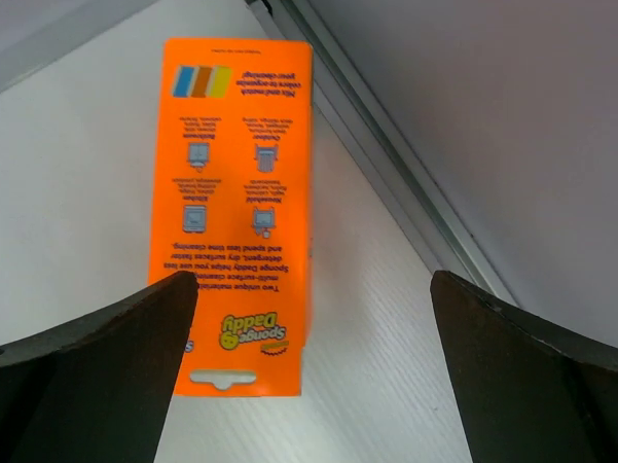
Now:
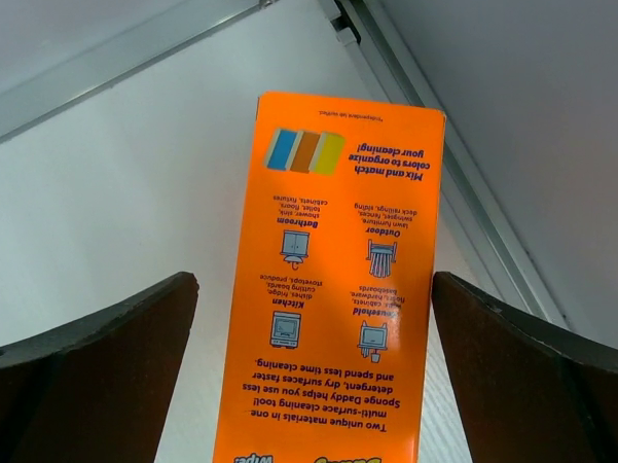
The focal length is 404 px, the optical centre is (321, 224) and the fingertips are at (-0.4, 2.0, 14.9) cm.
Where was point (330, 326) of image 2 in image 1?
[229, 213]
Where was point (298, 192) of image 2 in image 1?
[198, 113]
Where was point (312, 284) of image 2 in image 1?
[213, 182]
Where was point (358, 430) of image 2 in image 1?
[256, 292]
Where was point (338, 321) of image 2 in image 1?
[235, 208]
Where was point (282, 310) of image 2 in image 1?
[191, 204]
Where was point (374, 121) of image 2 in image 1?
[254, 54]
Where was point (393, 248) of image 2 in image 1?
[274, 149]
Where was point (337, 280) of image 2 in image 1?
[233, 177]
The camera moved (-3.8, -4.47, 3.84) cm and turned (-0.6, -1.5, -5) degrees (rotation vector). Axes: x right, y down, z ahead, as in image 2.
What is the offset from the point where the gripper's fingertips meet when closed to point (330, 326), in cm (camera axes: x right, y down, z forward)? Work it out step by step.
Same point in image 1: (229, 213)
Lens distortion: small
Without the rotation = (229, 213) rotated by (0.6, 1.5, 5) degrees = (241, 201)
Parallax in y = 201 - 326 = -125 px
Pixels from centre = 201 - 224 = -23 px
Depth = (focal length × move down - pixels from centre × move ahead) / parallax = (404 × (-4.47) - (-23) × 3.84) / (-125) = (-1805.88 - (-88.32)) / (-125) = -1717.56 / (-125) = 13.7 cm
Right of the camera = (x - centre x) × depth / focal length = (330 - 321) × 13.7 / 404 = 0.3 cm
Down from the camera = (y - centre y) × depth / focal length = (326 - 224) × 13.7 / 404 = 3.5 cm
Offset = (right, down, depth) - fingertips = (0.3, 3.5, 13.7) - (-0.4, 2.0, 14.9) = (0.7, 1.5, -1.2) cm
Is that point where the fingertips would close? yes
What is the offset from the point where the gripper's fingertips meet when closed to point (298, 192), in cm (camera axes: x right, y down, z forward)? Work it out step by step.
Same point in image 1: (198, 113)
Lens distortion: small
Without the rotation = (198, 113) rotated by (0.6, 1.5, 5) degrees = (219, 99)
Parallax in y = 99 - 192 = -93 px
Pixels from centre = 99 - 224 = -125 px
Depth = (focal length × move down - pixels from centre × move ahead) / parallax = (404 × (-4.47) - (-125) × 3.84) / (-93) = (-1805.88 - (-480)) / (-93) = -1325.88 / (-93) = 14.3 cm
Right of the camera = (x - centre x) × depth / focal length = (298 - 321) × 14.3 / 404 = -0.8 cm
Down from the camera = (y - centre y) × depth / focal length = (192 - 224) × 14.3 / 404 = -1.1 cm
Offset = (right, down, depth) - fingertips = (-0.8, -1.1, 14.3) - (-0.4, 2.0, 14.9) = (-0.4, -3.1, -0.6) cm
Is that point where the fingertips would close? no
